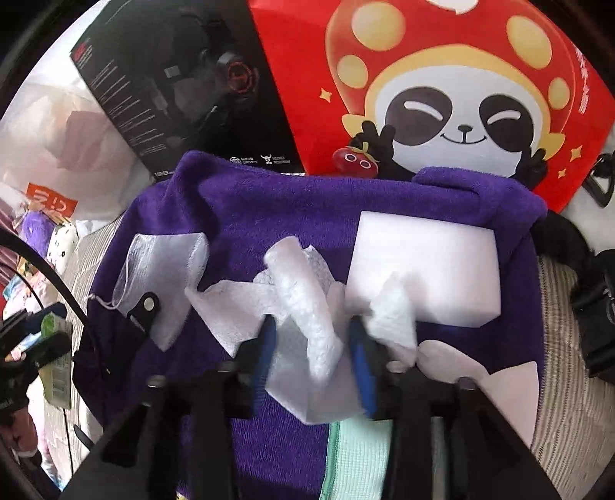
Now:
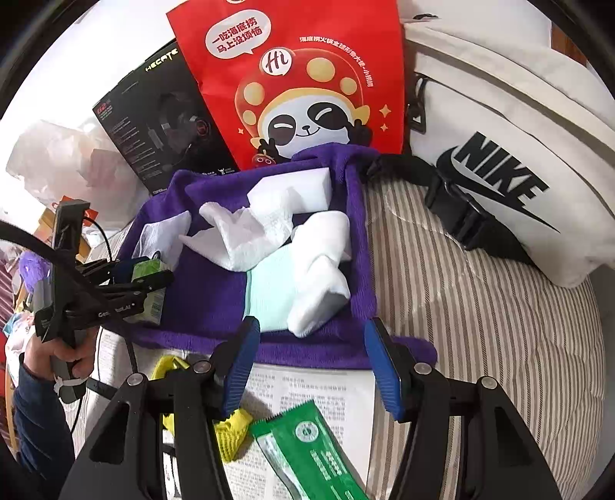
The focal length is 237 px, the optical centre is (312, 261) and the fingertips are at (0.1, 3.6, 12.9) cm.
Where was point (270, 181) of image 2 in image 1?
[381, 232]
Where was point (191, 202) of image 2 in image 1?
[210, 213]
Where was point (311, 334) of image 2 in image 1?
out of view
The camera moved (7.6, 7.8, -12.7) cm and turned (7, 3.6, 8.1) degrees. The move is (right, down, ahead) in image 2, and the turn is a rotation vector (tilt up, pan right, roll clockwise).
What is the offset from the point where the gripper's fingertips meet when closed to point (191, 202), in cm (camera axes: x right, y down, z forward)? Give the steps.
Match in image 1: (210, 213)
Lens distortion: too large to triangulate
Estimated depth ≈ 29.4 cm
Right of the camera ≈ -17.0 cm
Down from the camera ≈ -8.2 cm
From the fingertips = (right, down, depth) - fingertips = (-17.0, -8.2, 29.4) - (0.1, 3.6, 12.9) = (-17.1, -11.8, 16.5) cm
Between the fingers? no
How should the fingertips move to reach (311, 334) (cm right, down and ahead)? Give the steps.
Match in image 1: out of view, so can't triangulate
Estimated depth ≈ 17.5 cm
Right of the camera ≈ -0.1 cm
Down from the camera ≈ 5.6 cm
From the fingertips = (right, down, depth) - fingertips = (-0.1, 5.6, 17.5) - (0.1, 3.6, 12.9) = (-0.2, 2.0, 4.6) cm
Between the fingers? no
